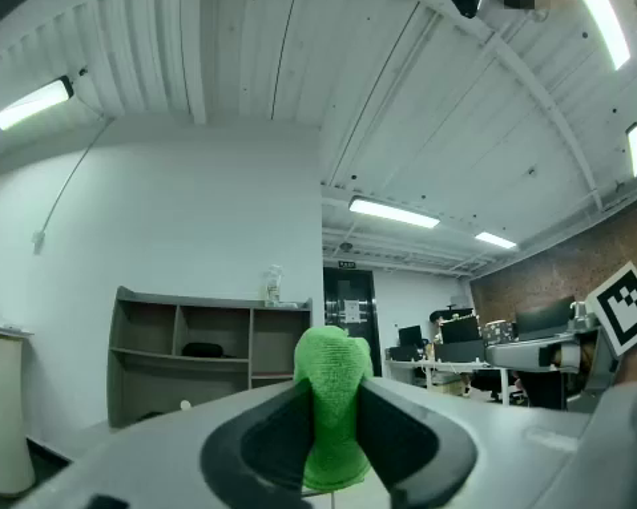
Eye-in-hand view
1. Which of point (x=214, y=328) and the bunched cloth at (x=331, y=392) is at the front, depth-wise? Format: JSON
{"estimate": "bunched cloth at (x=331, y=392)"}
2. Given 2 centimetres, is point (x=218, y=443) nearer the camera than that? Format: JSON
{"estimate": false}
3. What's nearer the camera in this picture, point (x=158, y=392) or point (x=233, y=411)? Format: JSON
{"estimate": "point (x=233, y=411)"}
4. Judging from the image, how far is the bunched cloth at (x=331, y=392) from point (x=233, y=411)? (Unit: centimetres) Format: JSON
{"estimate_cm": 5}
5. What is the direct line distance between point (x=472, y=258) and point (x=158, y=392)? (Unit: centimetres) Format: JSON
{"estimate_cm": 525}
